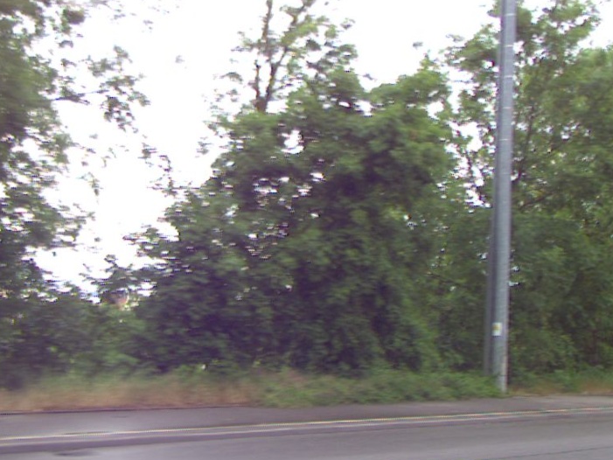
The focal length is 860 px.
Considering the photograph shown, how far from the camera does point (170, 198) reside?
1832 centimetres

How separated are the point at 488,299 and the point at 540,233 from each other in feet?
11.0

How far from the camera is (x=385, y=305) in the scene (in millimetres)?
22143

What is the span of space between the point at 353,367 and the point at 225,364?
13.6 ft

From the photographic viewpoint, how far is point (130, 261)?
766 inches

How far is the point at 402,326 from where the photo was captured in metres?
22.6

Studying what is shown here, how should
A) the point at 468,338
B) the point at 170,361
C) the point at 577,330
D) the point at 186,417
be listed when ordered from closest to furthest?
1. the point at 186,417
2. the point at 170,361
3. the point at 468,338
4. the point at 577,330

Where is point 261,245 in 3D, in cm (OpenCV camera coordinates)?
(-101, 32, 1939)

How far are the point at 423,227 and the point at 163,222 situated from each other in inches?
275

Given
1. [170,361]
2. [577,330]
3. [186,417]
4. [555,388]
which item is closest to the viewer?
[186,417]

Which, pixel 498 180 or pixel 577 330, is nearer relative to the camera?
pixel 498 180

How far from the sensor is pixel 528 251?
24.4 metres

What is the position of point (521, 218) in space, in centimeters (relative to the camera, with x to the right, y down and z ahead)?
(551, -21, 2434)

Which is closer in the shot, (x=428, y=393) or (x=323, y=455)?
(x=323, y=455)

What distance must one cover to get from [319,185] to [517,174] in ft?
21.5

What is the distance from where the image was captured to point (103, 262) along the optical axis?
19.4 meters

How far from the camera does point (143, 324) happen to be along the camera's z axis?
18028 millimetres

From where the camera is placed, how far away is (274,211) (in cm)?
1945

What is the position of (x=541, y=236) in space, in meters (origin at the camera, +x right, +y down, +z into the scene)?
(6.35, 0.27, 25.65)

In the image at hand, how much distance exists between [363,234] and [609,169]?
8178 millimetres

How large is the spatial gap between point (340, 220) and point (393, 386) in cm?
381

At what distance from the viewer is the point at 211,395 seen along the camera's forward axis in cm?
1629

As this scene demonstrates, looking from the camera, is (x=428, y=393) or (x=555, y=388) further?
(x=555, y=388)
